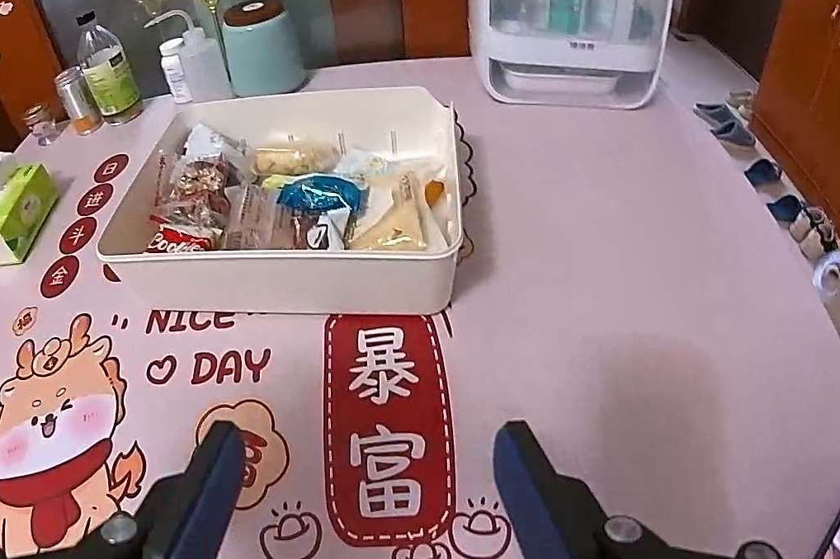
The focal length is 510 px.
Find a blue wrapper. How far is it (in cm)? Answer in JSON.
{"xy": [314, 193], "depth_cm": 45.0}
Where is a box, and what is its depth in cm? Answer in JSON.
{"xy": [397, 123], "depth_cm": 53.5}
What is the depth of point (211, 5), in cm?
67.3
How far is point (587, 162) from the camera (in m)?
0.54
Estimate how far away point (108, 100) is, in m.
0.68
